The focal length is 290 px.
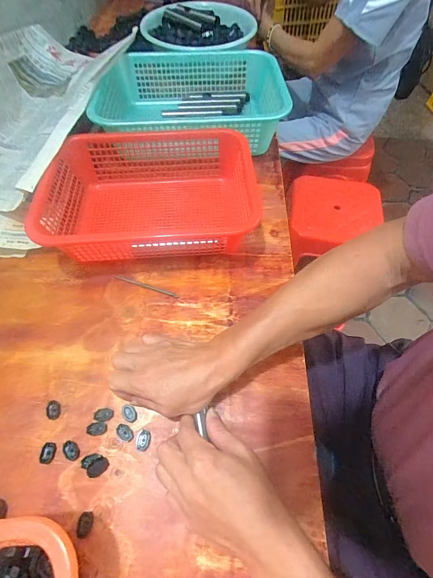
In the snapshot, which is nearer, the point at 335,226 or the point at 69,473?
the point at 69,473

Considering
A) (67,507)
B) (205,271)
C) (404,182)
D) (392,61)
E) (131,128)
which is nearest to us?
(67,507)

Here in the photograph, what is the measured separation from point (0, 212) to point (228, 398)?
483 mm

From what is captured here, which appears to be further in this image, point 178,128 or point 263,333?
point 178,128

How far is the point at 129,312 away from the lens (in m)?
0.434

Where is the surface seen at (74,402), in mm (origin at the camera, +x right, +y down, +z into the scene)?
(-182, 146, 368)

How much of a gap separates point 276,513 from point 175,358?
176mm

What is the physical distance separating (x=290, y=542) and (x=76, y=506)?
0.751 ft

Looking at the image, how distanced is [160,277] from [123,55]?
526mm

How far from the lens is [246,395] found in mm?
373

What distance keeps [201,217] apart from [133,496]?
0.429 metres

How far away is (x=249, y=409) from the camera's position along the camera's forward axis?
14.31 inches

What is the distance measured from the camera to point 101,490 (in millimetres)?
322

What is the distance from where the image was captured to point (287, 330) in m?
0.323

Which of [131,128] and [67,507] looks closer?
[67,507]

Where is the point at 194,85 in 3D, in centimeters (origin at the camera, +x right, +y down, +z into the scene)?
(-5.3, -50.3, 70.7)

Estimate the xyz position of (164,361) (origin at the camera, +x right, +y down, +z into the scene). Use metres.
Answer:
(-0.061, 0.085, 0.336)

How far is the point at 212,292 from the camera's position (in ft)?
1.490

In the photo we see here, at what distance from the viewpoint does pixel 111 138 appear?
0.511 metres

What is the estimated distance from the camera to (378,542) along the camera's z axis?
0.386 meters

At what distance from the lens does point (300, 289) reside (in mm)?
319

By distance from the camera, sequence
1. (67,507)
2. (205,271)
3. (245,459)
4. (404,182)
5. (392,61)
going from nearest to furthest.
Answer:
(245,459)
(67,507)
(205,271)
(392,61)
(404,182)

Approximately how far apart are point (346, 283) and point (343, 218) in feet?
1.980
